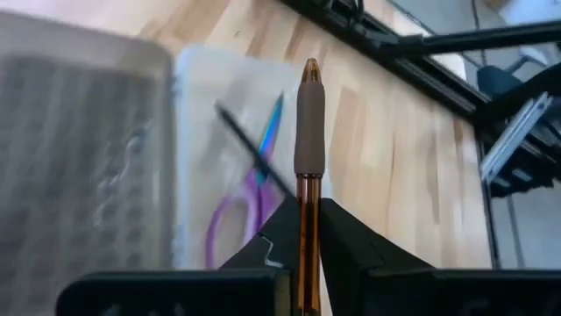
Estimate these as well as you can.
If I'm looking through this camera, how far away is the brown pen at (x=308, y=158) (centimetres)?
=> Roughly 9.9 centimeters.
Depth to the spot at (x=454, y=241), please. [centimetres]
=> Roughly 36.7 centimeters.
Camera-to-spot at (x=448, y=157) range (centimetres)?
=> Roughly 43.4 centimeters.
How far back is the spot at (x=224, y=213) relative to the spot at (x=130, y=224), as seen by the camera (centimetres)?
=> Roughly 3.6 centimeters.
